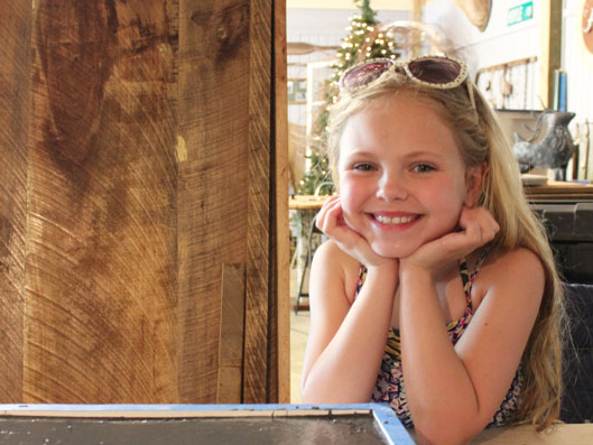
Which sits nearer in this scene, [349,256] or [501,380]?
[501,380]

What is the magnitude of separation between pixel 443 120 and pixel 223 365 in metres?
0.63

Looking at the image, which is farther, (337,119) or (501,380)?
(337,119)

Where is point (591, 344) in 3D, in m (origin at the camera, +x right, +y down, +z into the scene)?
(0.83, 0.34, 2.06)

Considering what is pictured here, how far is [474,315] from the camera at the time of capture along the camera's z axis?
4.08 feet

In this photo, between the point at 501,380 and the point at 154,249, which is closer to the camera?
the point at 501,380

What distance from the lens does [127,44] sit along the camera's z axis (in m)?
1.40

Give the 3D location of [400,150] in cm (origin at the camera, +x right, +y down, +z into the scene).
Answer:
(18, -12, 124)

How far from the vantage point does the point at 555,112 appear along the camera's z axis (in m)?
4.21

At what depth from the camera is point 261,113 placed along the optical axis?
1.43 m

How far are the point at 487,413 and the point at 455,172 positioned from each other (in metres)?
0.41

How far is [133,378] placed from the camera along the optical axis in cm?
139

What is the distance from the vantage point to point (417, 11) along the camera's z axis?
953 cm

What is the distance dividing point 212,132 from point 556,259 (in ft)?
3.80

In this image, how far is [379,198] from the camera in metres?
1.24

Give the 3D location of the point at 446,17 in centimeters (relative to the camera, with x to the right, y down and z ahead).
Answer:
(188, -258, 899)

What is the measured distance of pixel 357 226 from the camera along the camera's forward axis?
4.26 ft

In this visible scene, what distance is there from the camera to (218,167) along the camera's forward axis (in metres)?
1.43

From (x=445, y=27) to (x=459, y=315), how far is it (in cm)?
822

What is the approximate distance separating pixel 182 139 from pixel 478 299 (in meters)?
0.64

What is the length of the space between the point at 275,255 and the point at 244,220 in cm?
9
